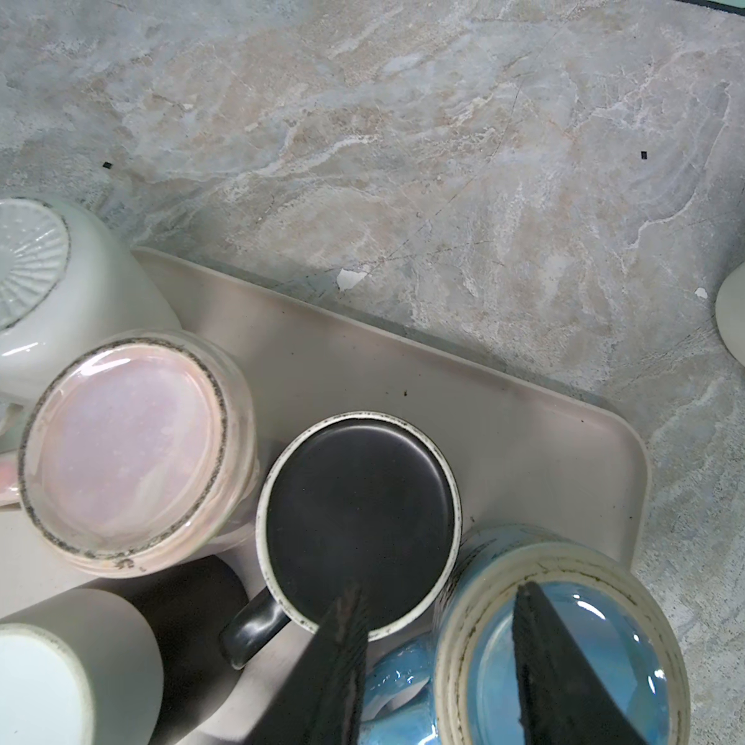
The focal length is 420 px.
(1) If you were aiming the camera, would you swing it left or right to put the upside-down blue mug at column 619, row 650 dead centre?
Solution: right
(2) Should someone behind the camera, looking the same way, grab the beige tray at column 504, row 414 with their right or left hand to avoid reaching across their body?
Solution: right
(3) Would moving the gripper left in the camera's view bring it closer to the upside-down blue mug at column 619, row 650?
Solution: no
